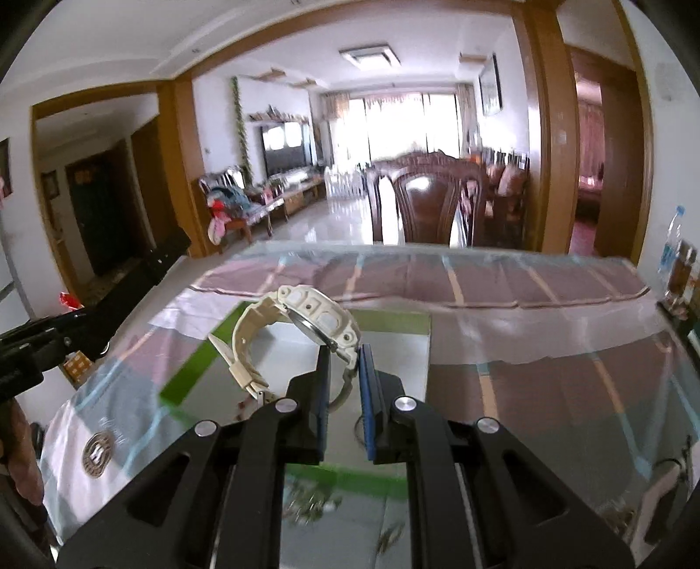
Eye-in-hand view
### Please determine whether the green box at pixel column 184, row 376 is closer to the camera than the spot at pixel column 520, row 212.
Yep.

### The spot at pixel column 144, row 218 and the spot at pixel column 363, row 261: which one is nearer to the camera?
The spot at pixel column 363, row 261.

### Of the cream-white watch and the spot at pixel column 559, row 182, which one is farther from the camera?
The spot at pixel column 559, row 182.

### depth of the spot at pixel column 238, row 149
Answer in meters.
3.40 m.

